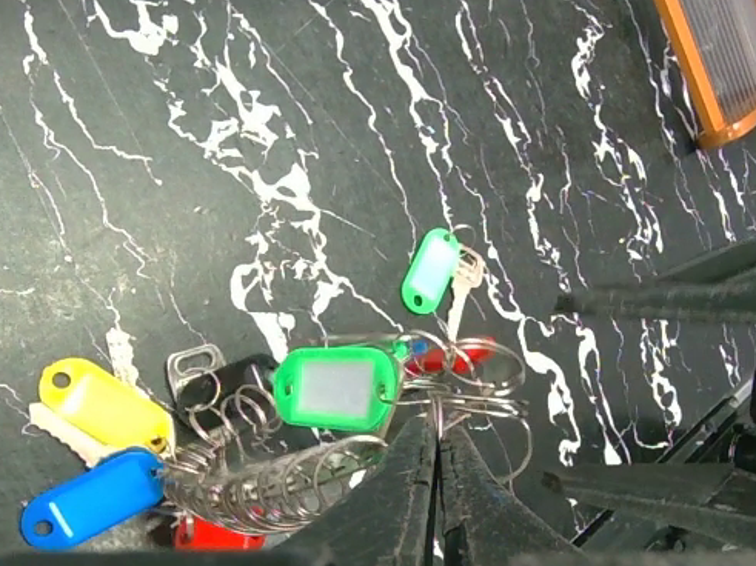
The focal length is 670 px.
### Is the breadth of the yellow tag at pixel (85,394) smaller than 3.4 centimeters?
Yep

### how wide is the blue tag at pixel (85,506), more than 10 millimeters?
Yep

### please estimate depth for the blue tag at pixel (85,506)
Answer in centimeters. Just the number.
22.8

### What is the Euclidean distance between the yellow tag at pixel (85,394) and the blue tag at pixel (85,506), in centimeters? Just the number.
4.0

